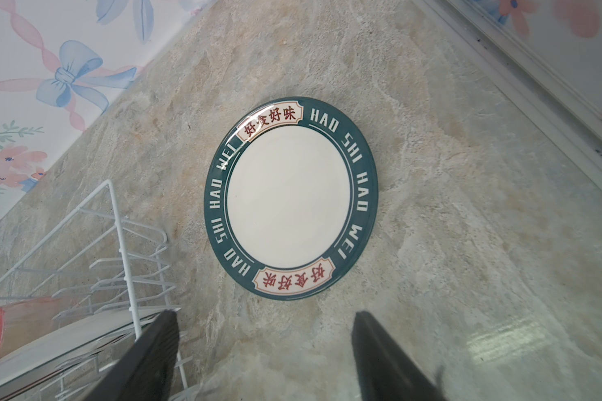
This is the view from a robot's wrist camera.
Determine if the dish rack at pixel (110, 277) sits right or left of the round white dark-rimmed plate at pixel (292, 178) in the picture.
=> left
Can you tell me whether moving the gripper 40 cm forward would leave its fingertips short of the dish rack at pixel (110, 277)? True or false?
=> false
